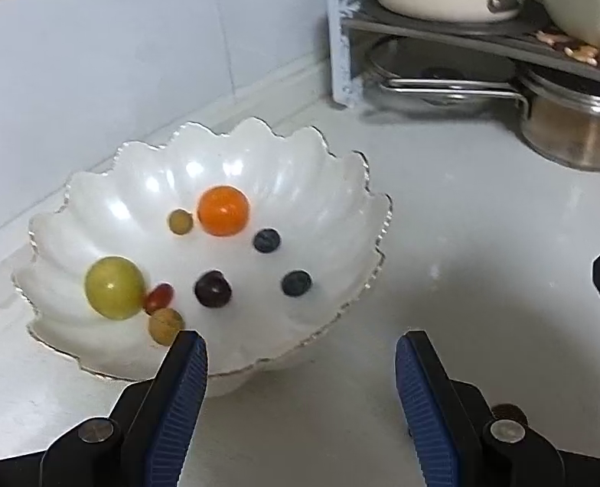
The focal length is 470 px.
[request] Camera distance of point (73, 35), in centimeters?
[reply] 33.8 cm.
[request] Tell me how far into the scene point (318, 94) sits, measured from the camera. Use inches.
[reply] That's 23.4 in.
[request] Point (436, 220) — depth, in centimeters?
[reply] Estimated at 40.9 cm.
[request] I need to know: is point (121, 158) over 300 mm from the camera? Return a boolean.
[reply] true
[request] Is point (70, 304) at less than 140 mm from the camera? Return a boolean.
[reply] false
